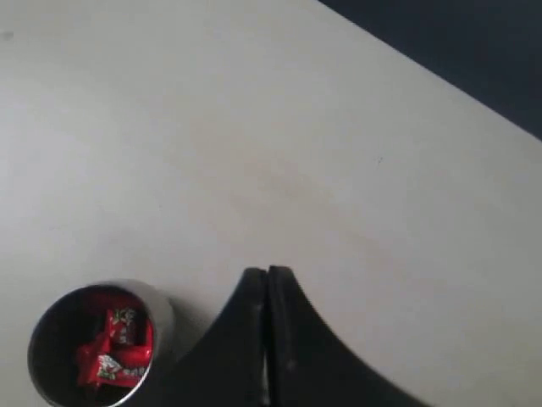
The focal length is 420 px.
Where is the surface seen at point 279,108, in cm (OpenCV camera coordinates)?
(0.8, -6.5, 35.1)

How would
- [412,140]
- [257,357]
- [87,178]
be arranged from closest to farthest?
[257,357] < [87,178] < [412,140]

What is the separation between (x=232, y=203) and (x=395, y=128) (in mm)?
150

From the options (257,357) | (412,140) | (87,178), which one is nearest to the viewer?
(257,357)

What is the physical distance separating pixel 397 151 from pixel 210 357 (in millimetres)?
304

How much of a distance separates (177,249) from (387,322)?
0.165 metres

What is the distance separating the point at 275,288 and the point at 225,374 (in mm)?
35

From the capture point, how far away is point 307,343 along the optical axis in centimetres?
7.8

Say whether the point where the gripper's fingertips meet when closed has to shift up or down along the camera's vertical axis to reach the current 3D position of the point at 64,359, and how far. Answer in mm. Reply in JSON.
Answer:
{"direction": "down", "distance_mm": 66}

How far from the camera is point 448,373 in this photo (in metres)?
0.304

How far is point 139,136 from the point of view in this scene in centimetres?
33.6

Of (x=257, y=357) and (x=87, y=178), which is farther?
(x=87, y=178)

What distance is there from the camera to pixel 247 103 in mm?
350

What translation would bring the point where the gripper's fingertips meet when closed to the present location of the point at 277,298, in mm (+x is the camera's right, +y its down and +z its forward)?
(2, -6, -24)

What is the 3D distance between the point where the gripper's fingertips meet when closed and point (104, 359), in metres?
0.152

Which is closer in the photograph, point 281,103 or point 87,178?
point 87,178

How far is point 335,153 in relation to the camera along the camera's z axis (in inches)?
13.49

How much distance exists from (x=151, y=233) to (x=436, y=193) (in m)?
0.228

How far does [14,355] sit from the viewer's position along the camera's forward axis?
11.34 inches

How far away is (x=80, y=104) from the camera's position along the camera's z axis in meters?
0.340

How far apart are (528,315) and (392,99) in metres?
0.198

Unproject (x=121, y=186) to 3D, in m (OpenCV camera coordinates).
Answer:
(-0.114, 0.001, 0.324)

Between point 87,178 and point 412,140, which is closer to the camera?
point 87,178

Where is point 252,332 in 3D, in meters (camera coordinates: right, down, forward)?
(-0.003, 0.029, 0.082)

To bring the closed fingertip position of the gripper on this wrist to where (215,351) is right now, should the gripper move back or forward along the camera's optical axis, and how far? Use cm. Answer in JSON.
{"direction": "back", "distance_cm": 4.6}

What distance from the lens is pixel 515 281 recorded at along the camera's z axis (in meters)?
0.325

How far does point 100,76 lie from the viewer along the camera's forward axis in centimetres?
34.8
